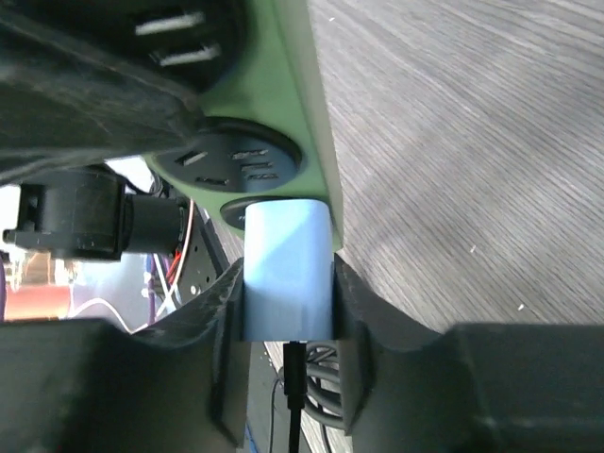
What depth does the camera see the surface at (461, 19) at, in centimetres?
20.5 cm
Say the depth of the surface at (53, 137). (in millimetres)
62 mm
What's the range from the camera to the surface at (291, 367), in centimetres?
10.8 cm
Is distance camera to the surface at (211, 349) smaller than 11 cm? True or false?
True
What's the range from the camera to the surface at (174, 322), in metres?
0.084 m
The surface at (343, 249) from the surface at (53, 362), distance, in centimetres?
22.3 cm
